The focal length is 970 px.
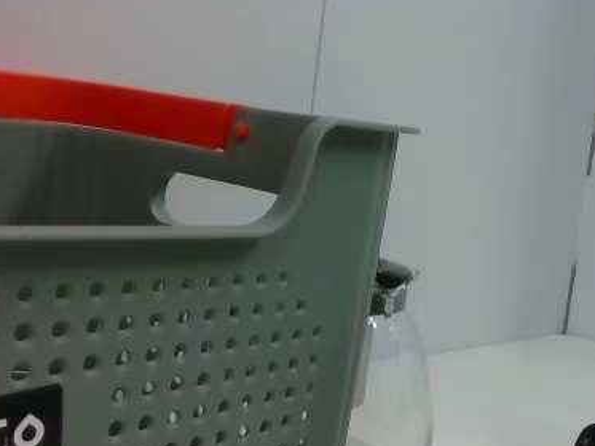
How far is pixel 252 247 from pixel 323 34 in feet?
1.298

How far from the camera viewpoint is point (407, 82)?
745 mm

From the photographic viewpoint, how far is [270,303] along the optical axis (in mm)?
318

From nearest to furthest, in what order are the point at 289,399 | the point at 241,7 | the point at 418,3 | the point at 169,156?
1. the point at 289,399
2. the point at 169,156
3. the point at 241,7
4. the point at 418,3

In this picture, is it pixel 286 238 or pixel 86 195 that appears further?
pixel 86 195

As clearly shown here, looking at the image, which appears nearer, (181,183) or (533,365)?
(181,183)

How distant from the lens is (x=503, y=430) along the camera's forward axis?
64.8 cm

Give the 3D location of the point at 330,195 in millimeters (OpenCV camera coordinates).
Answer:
(11, -9, 329)

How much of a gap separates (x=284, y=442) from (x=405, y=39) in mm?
461

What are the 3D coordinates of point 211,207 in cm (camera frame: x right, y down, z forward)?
(-5.7, -1.0, 65.1)

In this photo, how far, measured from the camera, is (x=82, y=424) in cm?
27.3

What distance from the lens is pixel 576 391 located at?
2.504ft

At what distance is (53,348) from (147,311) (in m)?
0.030

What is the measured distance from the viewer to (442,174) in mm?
795

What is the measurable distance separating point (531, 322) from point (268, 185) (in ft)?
1.821

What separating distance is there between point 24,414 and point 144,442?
0.042 metres

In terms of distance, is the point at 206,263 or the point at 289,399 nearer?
the point at 206,263

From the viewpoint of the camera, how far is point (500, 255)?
873 millimetres

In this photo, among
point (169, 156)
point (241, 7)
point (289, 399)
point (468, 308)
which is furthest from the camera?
point (468, 308)

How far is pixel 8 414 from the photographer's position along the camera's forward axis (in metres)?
0.256

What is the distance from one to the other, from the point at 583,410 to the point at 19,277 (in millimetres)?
557

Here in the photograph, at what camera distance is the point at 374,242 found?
0.357 meters

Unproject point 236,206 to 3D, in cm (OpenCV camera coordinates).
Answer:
(-4.1, -1.1, 66.6)
